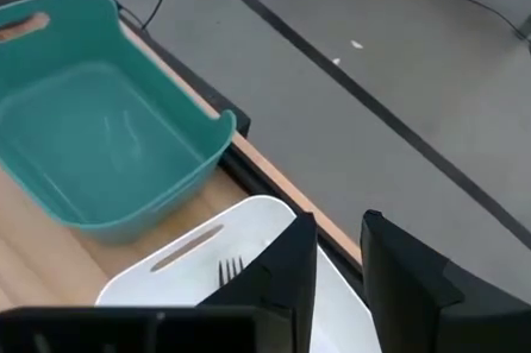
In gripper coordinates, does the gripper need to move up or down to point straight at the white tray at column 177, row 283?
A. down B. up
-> A
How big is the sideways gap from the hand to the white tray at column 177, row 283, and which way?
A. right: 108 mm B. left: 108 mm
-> B
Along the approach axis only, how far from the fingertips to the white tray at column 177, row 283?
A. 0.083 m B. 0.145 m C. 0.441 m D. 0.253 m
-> B
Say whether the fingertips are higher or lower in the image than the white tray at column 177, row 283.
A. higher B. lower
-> A
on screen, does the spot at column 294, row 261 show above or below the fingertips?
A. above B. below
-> B
